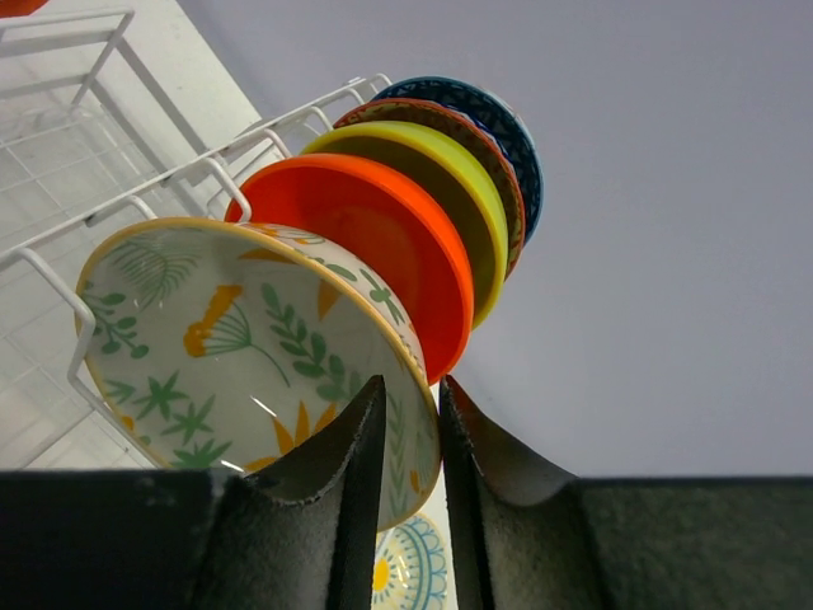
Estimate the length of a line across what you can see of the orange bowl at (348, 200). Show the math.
Real span ≈ 9.3 cm
Edges: (287, 159), (471, 327)
Span in the image = √((471 − 287)² + (327 − 159)²) = 249 px
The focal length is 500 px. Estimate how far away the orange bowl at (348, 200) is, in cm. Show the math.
Depth = focal length × real span / span in the image = 500 × 9.3 / 249 = 18.7 cm
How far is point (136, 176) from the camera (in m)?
0.44
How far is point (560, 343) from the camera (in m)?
0.65
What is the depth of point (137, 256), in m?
0.15
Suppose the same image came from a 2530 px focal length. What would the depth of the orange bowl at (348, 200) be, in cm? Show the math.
Depth = focal length × real span / span in the image = 2530 × 9.3 / 249 = 94.5 cm
